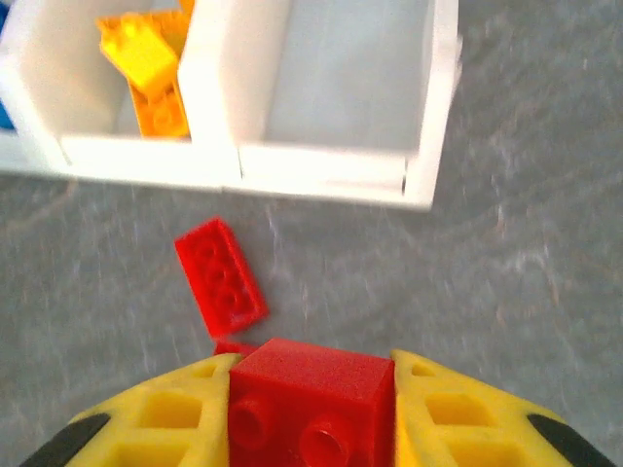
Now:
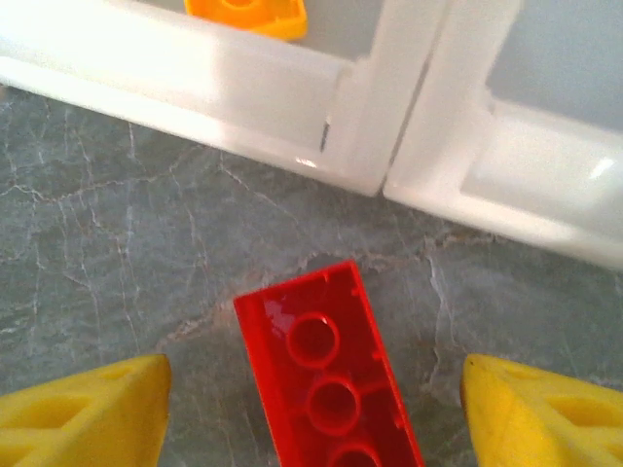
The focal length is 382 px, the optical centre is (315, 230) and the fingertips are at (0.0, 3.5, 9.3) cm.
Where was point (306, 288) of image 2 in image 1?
[203, 233]
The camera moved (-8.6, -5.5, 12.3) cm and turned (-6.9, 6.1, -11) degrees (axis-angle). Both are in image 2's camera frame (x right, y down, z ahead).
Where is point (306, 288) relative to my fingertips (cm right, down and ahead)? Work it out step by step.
In image 1: (203, 233)
Lens distortion: small
Without the rotation = (203, 233) rotated by (6.9, -6.1, 11) degrees = (162, 160)
Disparity in x = 162 - 306 = -144 px
Pixels from centre = 162 - 315 = -153 px
Depth = (focal length * move right - pixels from centre * move ahead) / disparity = (382 * (-8.6) - (-153) * 12.3) / (-144) = (-3285.2 - (-1881.9)) / (-144) = -1403.3 / (-144) = 9.7 cm
Right of the camera = (x - centre x) * depth / focal length = (306 - 315) * 9.7 / 382 = -0.2 cm
Down from the camera = (y - centre y) * depth / focal length = (288 - 230) * 9.7 / 382 = 1.5 cm
From the fingertips = (right, down, depth) - fingertips = (-0.2, 1.5, 9.7) - (0.0, 3.5, 9.3) = (-0.2, -2.0, 0.4) cm
Between the fingers? maybe
